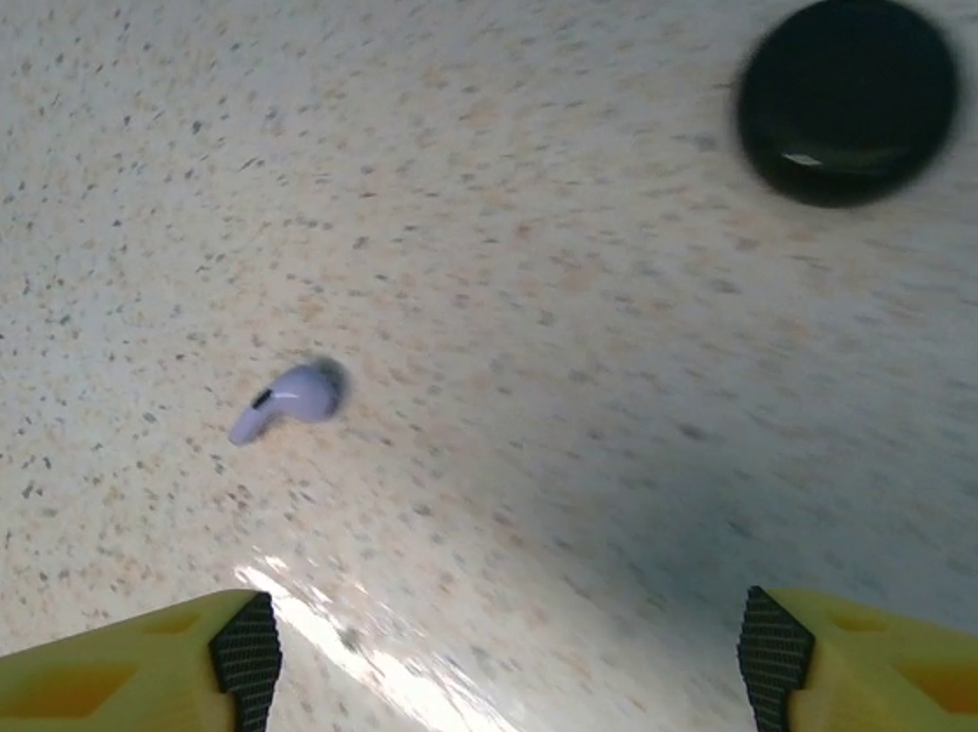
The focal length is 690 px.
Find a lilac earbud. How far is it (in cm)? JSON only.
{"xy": [290, 396], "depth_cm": 18.0}
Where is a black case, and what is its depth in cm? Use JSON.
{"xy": [848, 101], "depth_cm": 15.1}
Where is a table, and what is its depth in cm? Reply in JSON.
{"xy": [513, 208], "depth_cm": 18.4}
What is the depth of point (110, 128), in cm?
22.4
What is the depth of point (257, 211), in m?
0.204
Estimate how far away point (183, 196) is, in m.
0.212
